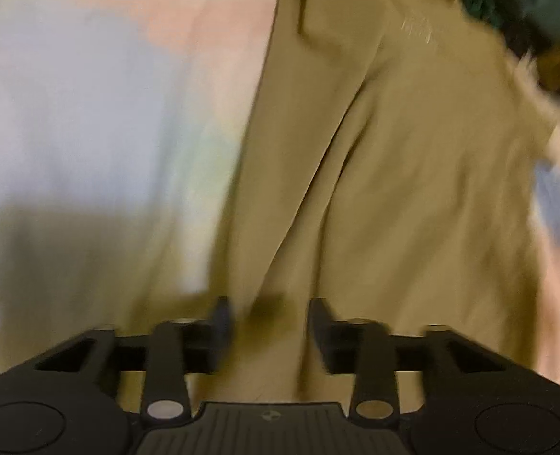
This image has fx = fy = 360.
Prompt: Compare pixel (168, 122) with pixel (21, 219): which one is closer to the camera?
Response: pixel (21, 219)

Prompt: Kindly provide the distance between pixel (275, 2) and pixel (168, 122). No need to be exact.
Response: approx. 18 centimeters

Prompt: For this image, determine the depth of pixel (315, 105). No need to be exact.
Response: approx. 27 centimeters

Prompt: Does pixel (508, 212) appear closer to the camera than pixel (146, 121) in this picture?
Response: no

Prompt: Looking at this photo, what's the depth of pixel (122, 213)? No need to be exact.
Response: approx. 19 centimeters

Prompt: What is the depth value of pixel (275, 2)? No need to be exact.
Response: approx. 29 centimeters

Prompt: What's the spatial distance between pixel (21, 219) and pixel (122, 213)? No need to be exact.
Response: approx. 6 centimeters

